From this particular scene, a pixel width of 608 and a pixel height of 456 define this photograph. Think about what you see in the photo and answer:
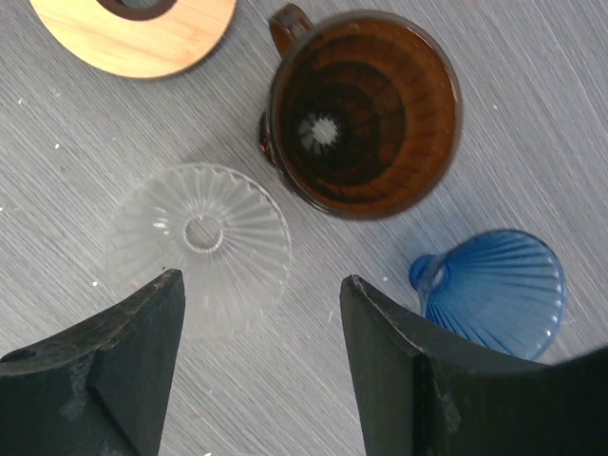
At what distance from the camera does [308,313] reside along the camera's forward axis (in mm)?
312

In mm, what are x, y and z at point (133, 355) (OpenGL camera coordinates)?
(-38, -29, -89)

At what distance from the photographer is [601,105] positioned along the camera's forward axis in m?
0.340

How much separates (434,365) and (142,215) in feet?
0.619

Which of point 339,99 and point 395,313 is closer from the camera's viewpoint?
point 395,313

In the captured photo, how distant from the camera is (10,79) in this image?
0.244 meters

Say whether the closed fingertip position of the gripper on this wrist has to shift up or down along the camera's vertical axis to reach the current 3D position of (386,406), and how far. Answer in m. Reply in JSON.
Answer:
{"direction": "down", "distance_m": 0.020}

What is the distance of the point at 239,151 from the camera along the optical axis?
11.13 inches

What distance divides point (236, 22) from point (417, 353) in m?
0.259

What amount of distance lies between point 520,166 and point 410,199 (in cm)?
15.6

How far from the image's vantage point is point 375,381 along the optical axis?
101 mm

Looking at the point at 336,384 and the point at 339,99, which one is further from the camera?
the point at 336,384

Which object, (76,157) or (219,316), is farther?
(219,316)

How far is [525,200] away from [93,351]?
343 millimetres

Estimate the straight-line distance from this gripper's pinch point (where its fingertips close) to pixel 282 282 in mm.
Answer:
76

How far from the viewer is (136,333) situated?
0.091 metres

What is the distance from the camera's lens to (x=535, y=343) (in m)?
0.270

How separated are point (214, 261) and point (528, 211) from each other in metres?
0.250

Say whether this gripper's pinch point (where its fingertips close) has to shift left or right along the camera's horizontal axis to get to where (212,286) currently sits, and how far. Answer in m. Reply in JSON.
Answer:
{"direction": "left", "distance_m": 0.051}

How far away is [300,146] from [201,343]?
0.160 m

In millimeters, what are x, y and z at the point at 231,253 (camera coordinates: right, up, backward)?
(-52, -18, -291)

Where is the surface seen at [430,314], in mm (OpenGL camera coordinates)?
(88, -61, -295)

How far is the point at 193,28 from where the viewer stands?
240 mm

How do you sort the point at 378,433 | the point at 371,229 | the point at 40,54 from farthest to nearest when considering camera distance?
the point at 371,229 > the point at 40,54 > the point at 378,433

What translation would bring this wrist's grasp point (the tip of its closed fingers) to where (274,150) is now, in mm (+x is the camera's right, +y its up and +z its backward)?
(0, 59, -60)

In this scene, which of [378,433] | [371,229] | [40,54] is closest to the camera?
[378,433]

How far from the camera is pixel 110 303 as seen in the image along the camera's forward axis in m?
0.278
